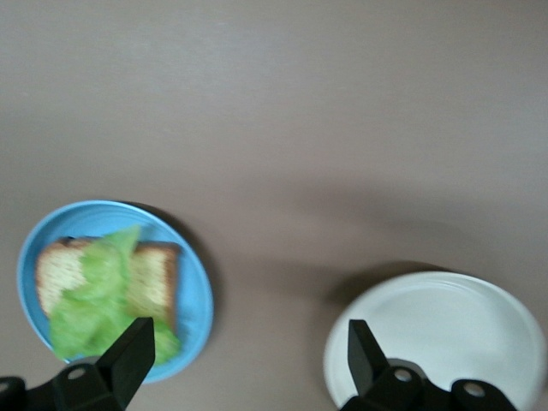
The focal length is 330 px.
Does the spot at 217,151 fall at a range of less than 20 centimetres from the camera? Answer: no
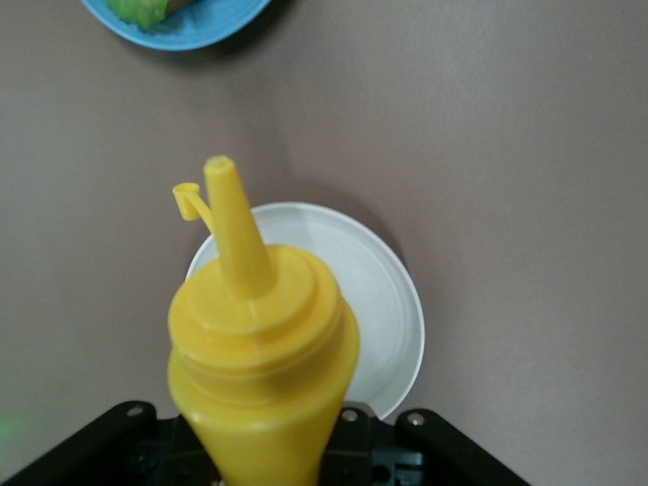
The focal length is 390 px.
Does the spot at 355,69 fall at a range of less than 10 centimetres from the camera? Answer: no
